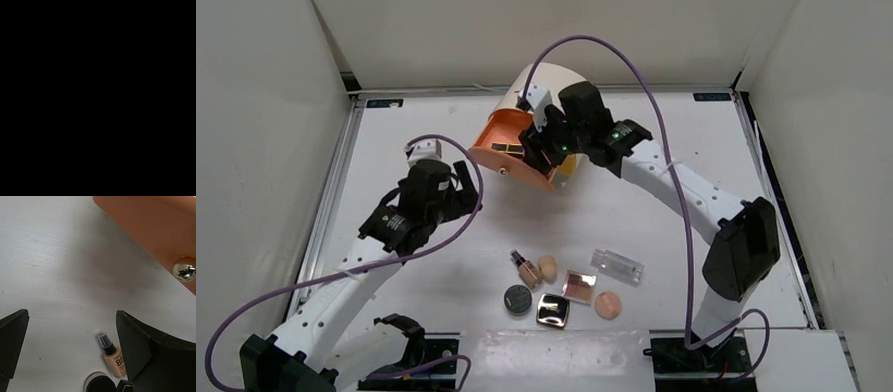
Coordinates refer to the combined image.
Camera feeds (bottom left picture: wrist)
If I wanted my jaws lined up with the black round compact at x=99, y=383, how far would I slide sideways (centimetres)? 5.0cm to the right or so.
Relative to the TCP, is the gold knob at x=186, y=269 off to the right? Yes.
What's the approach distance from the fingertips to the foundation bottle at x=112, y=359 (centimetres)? Roughly 2.0cm.
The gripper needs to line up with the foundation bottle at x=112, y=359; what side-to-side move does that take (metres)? About 0.075m to the right, I think.
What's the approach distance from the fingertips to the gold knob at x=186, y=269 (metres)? I'd say 0.029m.
